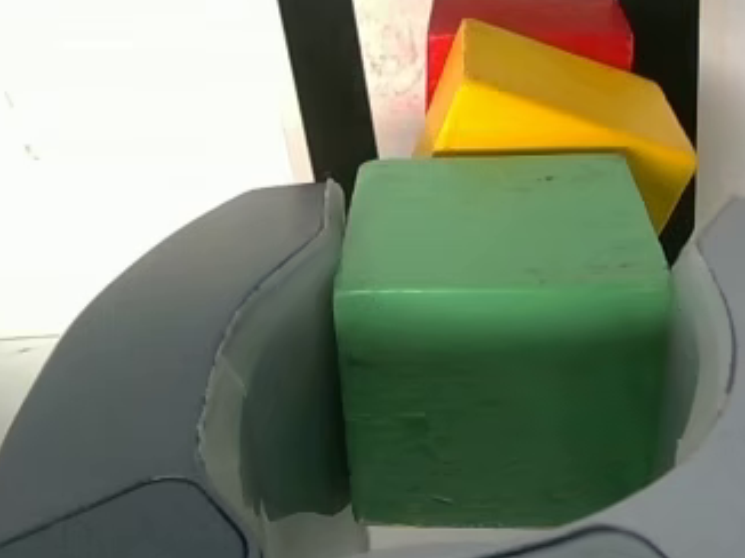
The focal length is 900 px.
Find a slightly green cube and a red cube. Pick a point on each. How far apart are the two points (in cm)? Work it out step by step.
Slightly green cube: at (501, 298), depth ≈ 10.2 cm
Red cube: at (567, 17), depth ≈ 18.4 cm
Offset across the image ≈ 6.2 cm
Depth offset = 18.4 - 10.2 = 8.2 cm
Straight-line distance = √(offset across the image² + depth offset²) = √(6.2² + 8.2²) = 10.3 cm
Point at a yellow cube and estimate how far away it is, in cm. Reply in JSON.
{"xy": [513, 92], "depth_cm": 13.6}
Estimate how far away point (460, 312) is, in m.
0.103
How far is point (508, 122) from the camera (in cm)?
13.7
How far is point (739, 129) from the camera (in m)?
0.217
